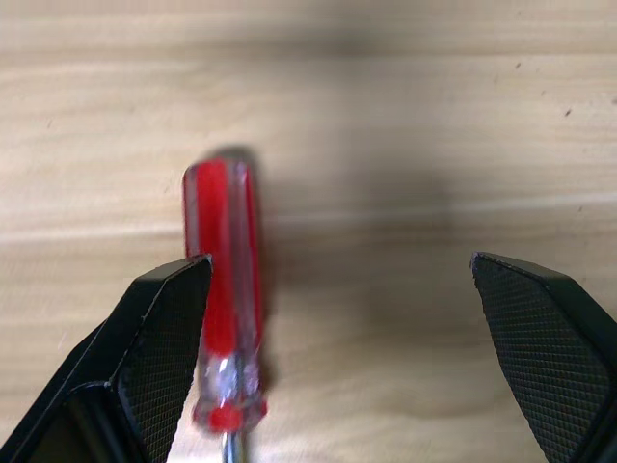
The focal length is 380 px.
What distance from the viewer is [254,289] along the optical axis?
132 millimetres

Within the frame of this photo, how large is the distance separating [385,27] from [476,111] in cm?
5.3

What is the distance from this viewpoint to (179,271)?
83 mm

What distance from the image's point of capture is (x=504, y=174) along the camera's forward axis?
0.151m

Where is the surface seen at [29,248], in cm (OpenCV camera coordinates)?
(-9.9, 0.5, 13.5)

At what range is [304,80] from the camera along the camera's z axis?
155mm

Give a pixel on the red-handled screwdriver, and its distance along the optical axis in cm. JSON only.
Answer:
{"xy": [227, 318], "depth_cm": 12.7}

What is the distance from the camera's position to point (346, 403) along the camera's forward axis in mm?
131

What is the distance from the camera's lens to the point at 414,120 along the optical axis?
0.154m

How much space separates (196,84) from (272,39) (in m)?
0.038

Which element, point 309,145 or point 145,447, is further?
point 309,145

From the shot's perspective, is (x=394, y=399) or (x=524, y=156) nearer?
(x=394, y=399)

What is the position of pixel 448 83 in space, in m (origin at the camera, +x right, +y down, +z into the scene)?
(0.059, -0.064, 0.158)

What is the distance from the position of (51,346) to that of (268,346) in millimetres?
74

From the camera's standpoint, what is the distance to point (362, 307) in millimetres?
137

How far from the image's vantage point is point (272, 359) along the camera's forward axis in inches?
5.22

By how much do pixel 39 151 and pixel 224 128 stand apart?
7.0 centimetres

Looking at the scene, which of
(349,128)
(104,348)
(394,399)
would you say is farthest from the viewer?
(349,128)
